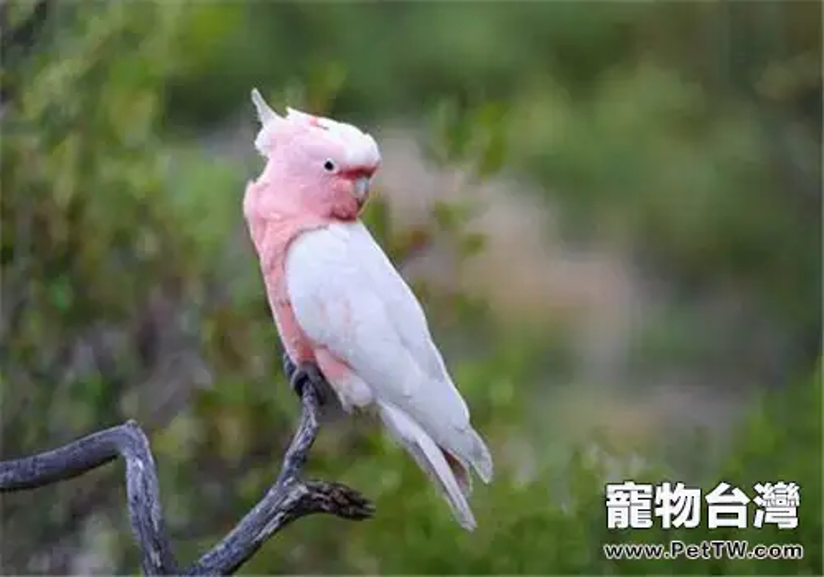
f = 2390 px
The bird — how long is it (centimeters)? -> approximately 36 centimetres
